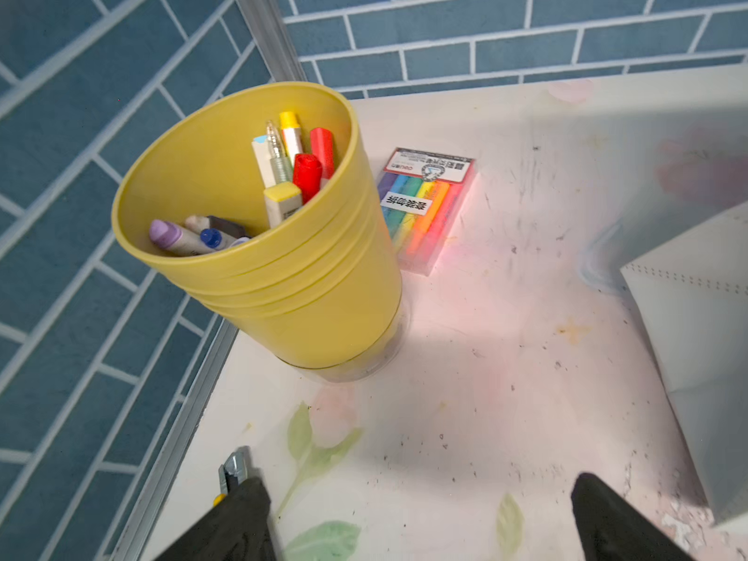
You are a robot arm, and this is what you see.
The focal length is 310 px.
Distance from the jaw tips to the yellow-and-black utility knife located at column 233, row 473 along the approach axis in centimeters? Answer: About 9.2 cm
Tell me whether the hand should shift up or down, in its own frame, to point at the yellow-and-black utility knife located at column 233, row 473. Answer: Down
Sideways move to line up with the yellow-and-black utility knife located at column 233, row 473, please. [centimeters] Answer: 13.8 cm left
